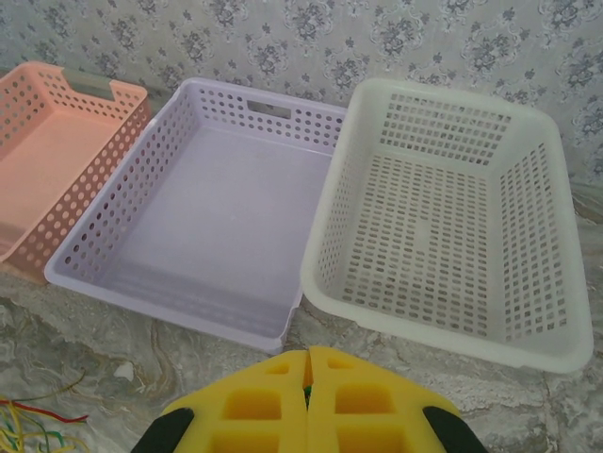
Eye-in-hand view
Horizontal direction for moving the perforated lilac plastic basket at <191, 238> to the white basket at <445, 245>? (left/right)
Right.
Does the white basket at <445, 245> have a width above 0.4 m? Write 1 for yes and 0 for no.
0
